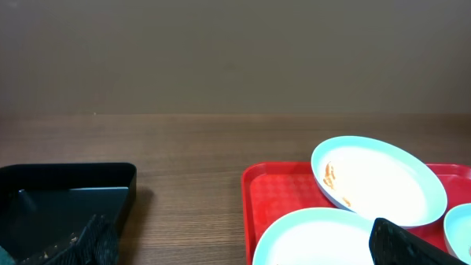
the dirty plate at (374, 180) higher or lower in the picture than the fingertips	Higher
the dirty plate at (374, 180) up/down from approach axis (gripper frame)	Down 160 millimetres
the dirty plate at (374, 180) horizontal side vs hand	Right
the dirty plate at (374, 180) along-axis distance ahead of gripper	266 millimetres
